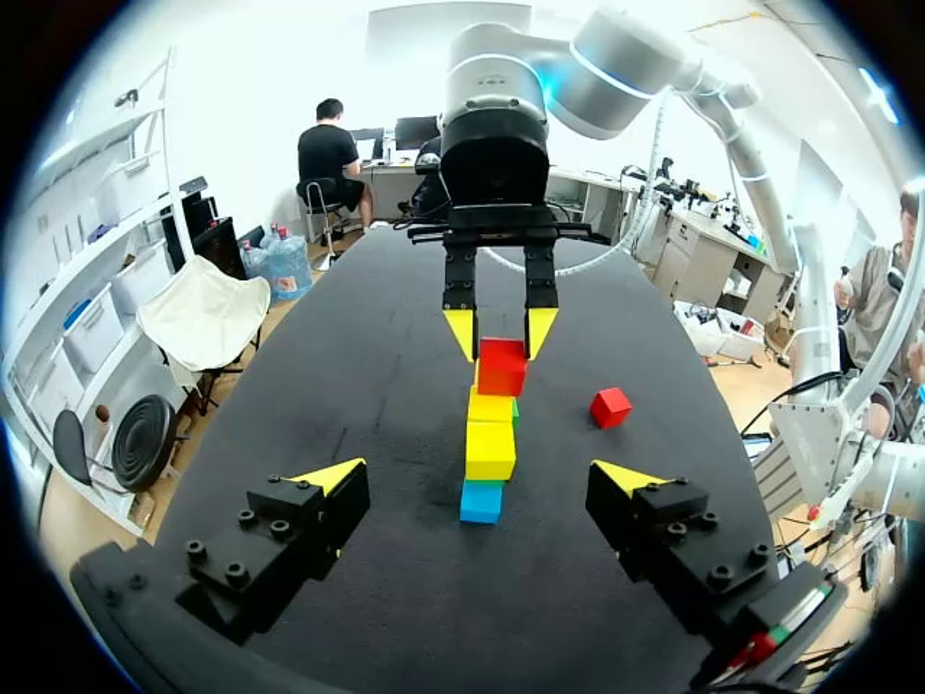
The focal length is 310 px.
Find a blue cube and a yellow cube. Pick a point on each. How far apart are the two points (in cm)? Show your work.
Blue cube: pixel (480, 505), depth ≈ 21.0 cm
Yellow cube: pixel (489, 440), depth ≈ 19.0 cm
Offset across the image ≈ 5.9 cm
Depth offset = 21.0 − 19.0 = 2.0 cm
Total distance = √(offset across the image² + depth offset²) = √(5.9² + 2.0²) = 6.2 cm
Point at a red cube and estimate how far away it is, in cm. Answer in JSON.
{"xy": [612, 405], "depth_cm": 29.0}
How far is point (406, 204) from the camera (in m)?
2.455
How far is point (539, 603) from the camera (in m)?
0.173
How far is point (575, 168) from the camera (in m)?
2.289
